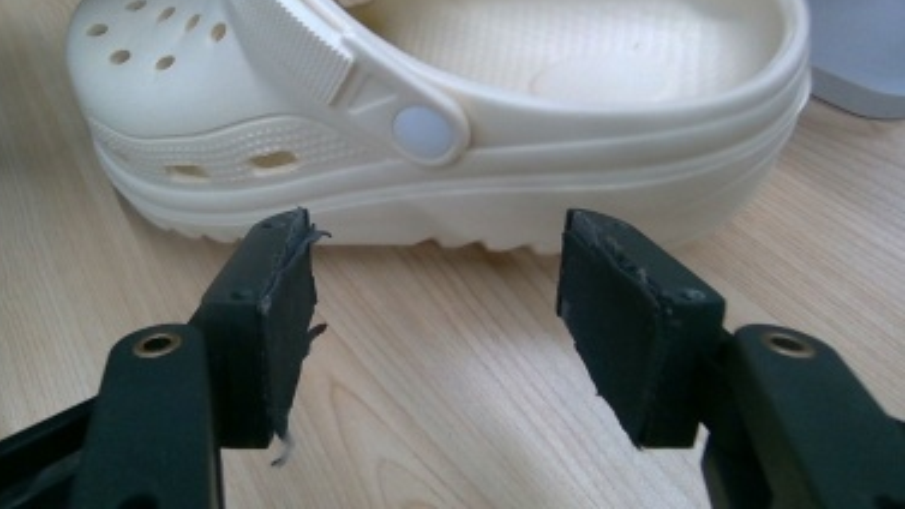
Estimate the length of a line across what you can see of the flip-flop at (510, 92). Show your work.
Physical size ≈ 23.2 cm
Edge pixels: (74, 86), (804, 97)
Size in pixels = √((804 − 74)² + (97 − 86)²) = 730 px
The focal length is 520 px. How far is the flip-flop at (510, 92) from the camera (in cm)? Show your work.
Distance from the camera = focal length × physical size / size in pixels = 520 × 23.2 / 730 = 16.5 cm
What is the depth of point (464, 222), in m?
0.160
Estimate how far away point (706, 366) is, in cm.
7.0
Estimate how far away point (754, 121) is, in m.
0.133
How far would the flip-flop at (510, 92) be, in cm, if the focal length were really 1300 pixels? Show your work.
Distance from the camera = focal length × physical size / size in pixels = 1300 × 23.2 / 730 = 41.3 cm
